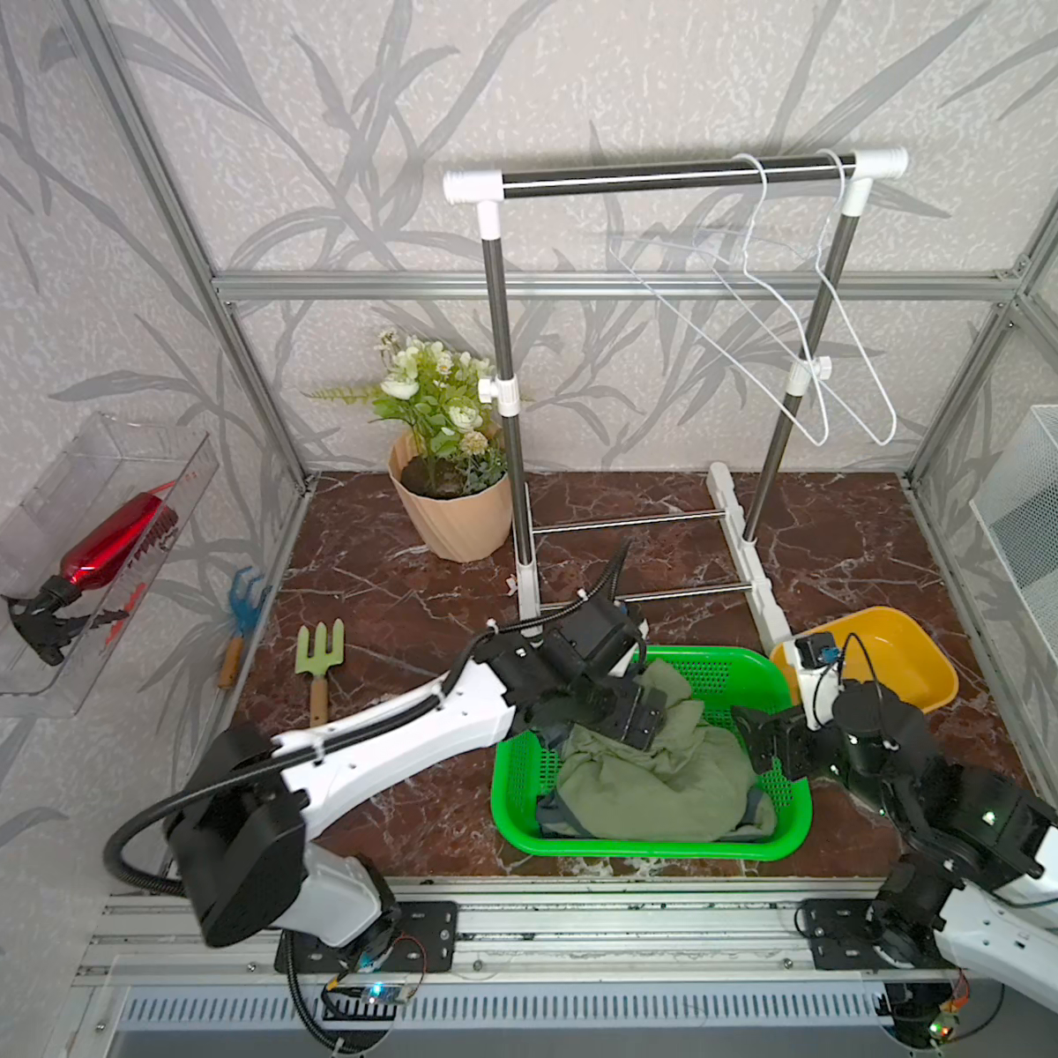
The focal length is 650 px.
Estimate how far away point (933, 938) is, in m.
0.631
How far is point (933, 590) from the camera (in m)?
1.064
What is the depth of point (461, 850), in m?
0.815
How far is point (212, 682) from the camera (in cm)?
99.2
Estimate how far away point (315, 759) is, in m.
0.445
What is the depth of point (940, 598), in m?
1.058
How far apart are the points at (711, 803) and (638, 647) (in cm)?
25.8
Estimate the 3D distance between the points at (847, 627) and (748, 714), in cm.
35.6
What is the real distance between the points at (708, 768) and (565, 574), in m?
0.416
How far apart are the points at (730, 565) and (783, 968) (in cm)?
56.5
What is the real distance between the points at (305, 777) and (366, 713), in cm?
6.3
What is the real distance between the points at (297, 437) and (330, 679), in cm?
48.1
